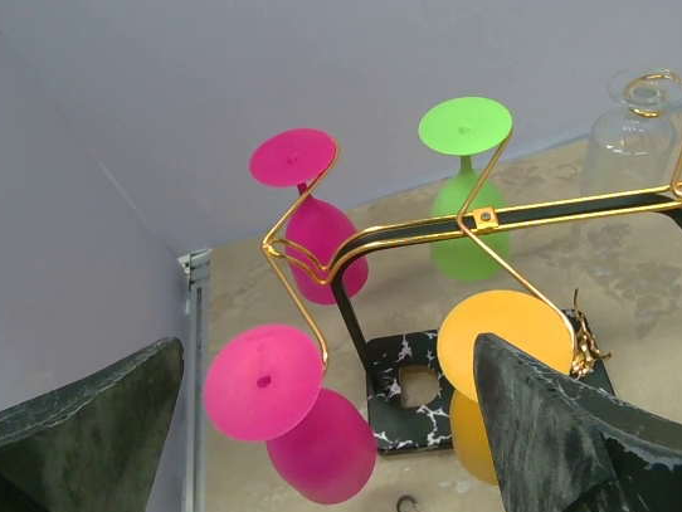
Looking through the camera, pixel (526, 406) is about 104 mm away.
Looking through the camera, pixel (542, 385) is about 97 mm away.
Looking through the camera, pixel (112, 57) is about 586 mm away.
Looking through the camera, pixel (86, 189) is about 627 mm away.
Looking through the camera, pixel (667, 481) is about 57 mm away.
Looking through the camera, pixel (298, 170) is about 410 mm away.
